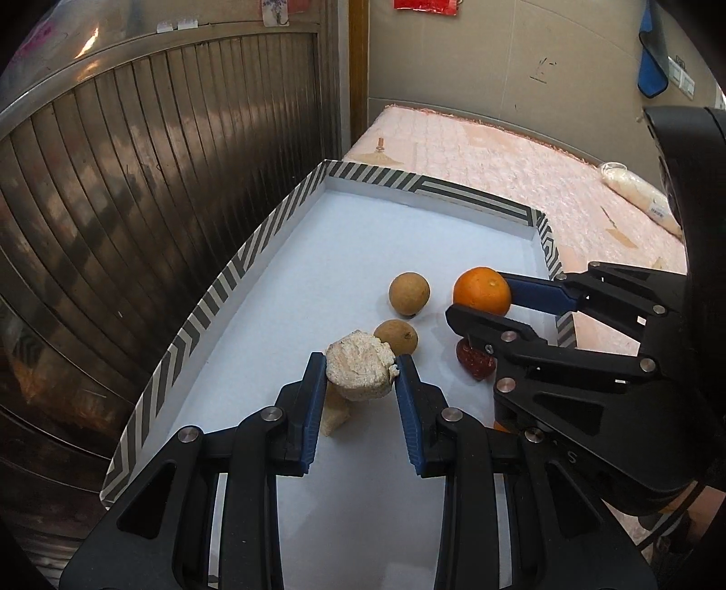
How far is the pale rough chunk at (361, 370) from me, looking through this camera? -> 4.4 in
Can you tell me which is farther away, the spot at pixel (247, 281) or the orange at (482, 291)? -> the spot at pixel (247, 281)
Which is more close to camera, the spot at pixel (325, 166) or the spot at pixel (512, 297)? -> the spot at pixel (512, 297)
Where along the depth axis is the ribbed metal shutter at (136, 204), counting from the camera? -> 8.1 in
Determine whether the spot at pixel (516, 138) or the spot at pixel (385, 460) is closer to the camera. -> the spot at pixel (385, 460)
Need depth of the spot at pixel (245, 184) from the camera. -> 15.0 in
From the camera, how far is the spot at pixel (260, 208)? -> 17.2 in
